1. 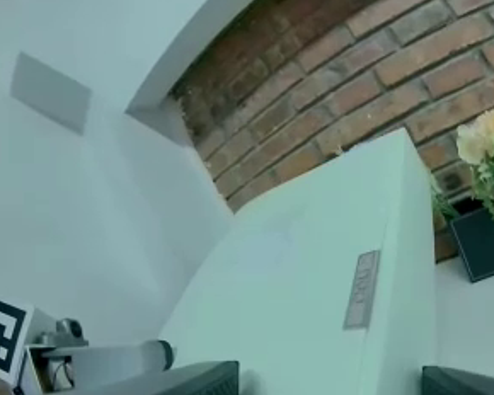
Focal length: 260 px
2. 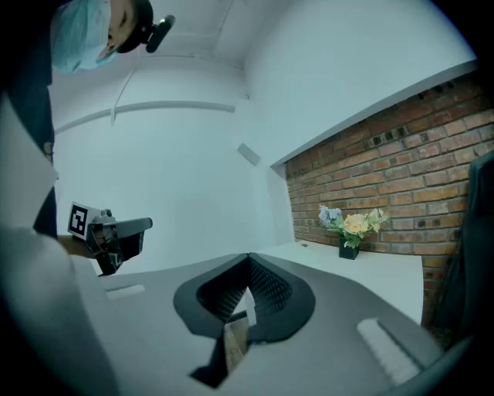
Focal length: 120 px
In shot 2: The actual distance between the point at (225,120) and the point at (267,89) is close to 50 cm.
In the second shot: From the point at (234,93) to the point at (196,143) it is 78 cm.
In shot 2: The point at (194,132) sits 91 cm from the camera.
